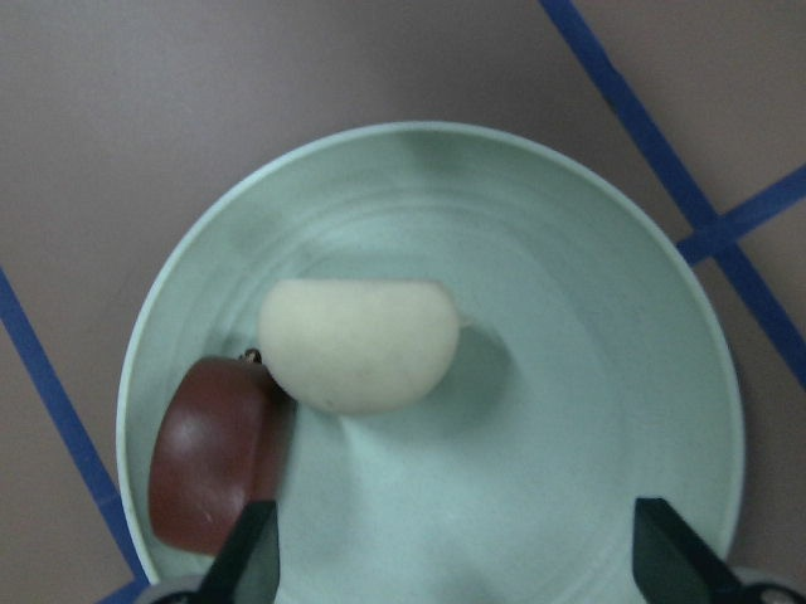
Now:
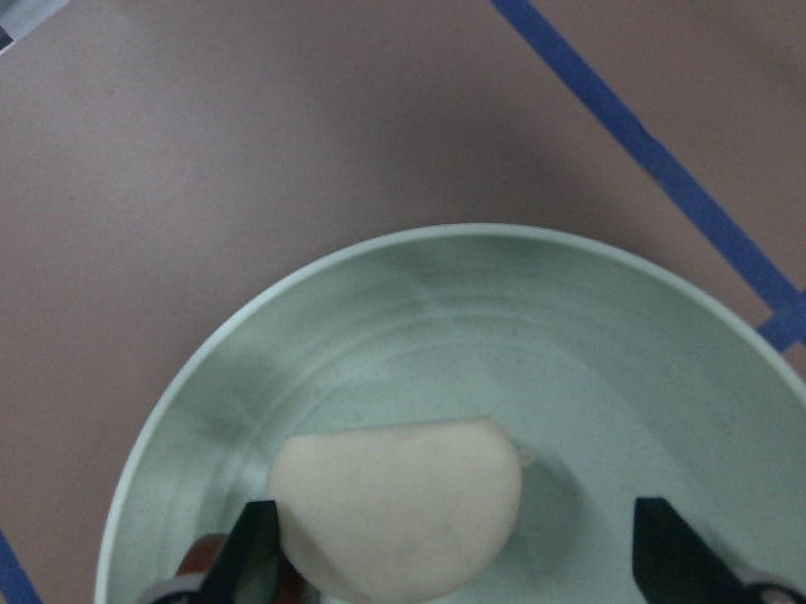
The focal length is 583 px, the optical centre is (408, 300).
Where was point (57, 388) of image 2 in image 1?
[92, 233]
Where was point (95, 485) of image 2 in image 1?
[119, 315]
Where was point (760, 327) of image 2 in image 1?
[680, 242]
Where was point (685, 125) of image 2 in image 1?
[646, 62]
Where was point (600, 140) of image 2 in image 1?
[571, 68]
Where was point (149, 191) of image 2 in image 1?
[180, 74]
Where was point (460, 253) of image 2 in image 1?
[437, 149]
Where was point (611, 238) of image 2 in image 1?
[569, 154]
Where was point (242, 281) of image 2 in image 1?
[254, 159]
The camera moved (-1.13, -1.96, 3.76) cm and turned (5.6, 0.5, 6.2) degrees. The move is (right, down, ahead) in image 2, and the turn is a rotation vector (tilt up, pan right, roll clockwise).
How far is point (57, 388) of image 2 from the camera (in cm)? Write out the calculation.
In image 1: (92, 233)
Lens distortion: small
Without the rotation = (92, 233) rotated by (-5.6, -0.5, -6.2) degrees = (84, 325)
Parallax in y = 325 − 388 = -63 px
Pixels from centre = 325 − 300 = 25 px
Depth = (focal length × move down − pixels from centre × move ahead) ÷ parallax = (583 × (-1.96) − 25 × 3.76) ÷ (-63) = (-1142.68 − 94) ÷ (-63) = -1236.68 ÷ (-63) = 19.6 cm
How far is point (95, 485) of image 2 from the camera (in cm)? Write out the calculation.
In image 1: (119, 315)
Lens distortion: small
Without the rotation = (119, 315) rotated by (-5.6, -0.5, -6.2) degrees = (116, 404)
Parallax in y = 404 − 485 = -81 px
Pixels from centre = 404 − 300 = 104 px
Depth = (focal length × move down − pixels from centre × move ahead) ÷ parallax = (583 × (-1.96) − 104 × 3.76) ÷ (-81) = (-1142.68 − 391.04) ÷ (-81) = -1533.72 ÷ (-81) = 18.9 cm
